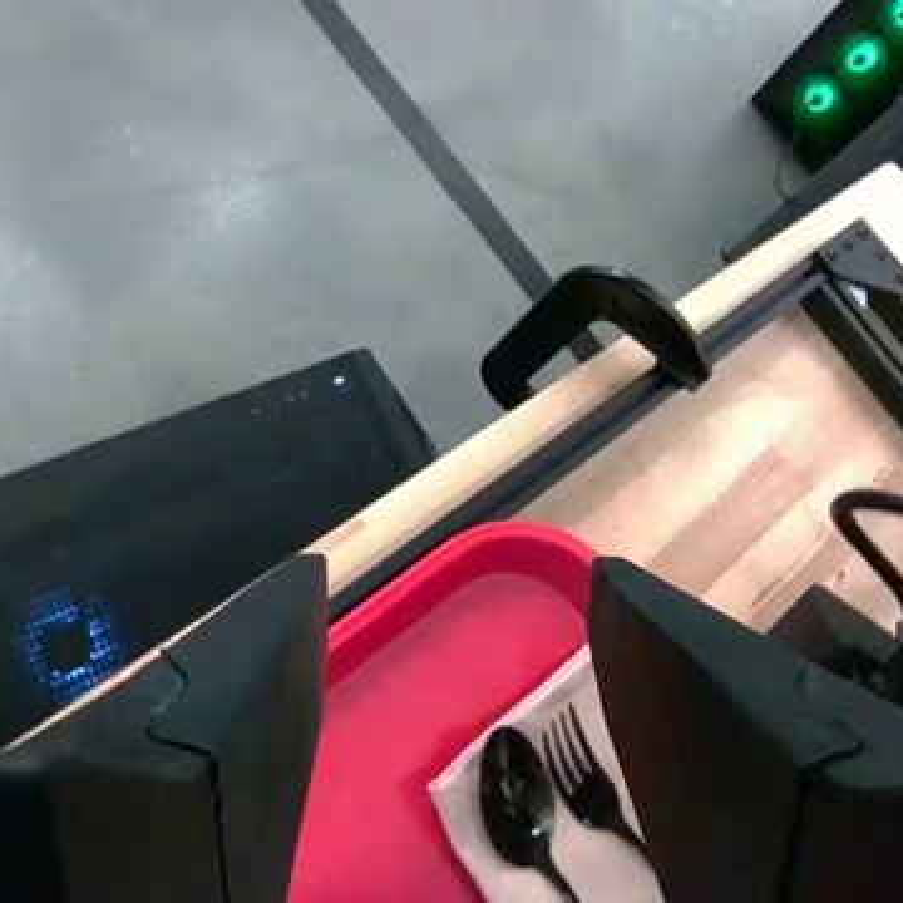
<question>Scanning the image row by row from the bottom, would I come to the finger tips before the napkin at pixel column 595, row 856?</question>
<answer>No</answer>
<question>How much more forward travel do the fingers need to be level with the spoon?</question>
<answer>Around 18.5 centimeters</answer>
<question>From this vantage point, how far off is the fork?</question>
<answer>Around 38.0 centimeters</answer>
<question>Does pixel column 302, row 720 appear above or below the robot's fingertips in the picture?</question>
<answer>Below</answer>
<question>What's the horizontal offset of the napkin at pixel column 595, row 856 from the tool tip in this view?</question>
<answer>Right: 8.1 centimeters</answer>
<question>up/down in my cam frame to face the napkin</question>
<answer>Down</answer>
